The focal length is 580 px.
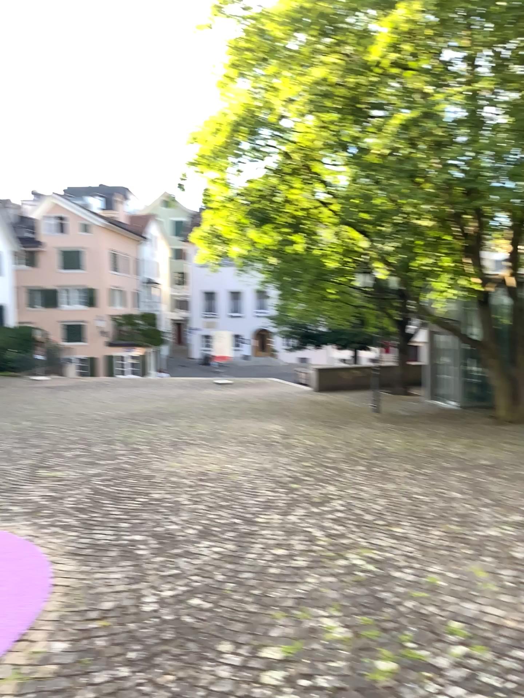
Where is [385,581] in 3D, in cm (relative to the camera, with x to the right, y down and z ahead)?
(68, 131, 317)

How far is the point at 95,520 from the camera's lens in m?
4.60

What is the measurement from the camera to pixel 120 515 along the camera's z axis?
4.73 meters

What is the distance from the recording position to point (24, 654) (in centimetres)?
254

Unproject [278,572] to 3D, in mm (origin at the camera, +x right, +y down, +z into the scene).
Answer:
(101, 1332, 3336)

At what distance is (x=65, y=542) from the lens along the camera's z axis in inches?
160

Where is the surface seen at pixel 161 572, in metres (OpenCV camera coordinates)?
(-0.59, 1.37, 3.42)

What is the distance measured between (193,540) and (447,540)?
1.70m

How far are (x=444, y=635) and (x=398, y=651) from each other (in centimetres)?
26

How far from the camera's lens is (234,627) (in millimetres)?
2699

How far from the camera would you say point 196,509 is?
4758 millimetres

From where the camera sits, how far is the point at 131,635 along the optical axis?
267 centimetres

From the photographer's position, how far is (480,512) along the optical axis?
14.5ft

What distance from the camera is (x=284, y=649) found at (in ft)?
8.17
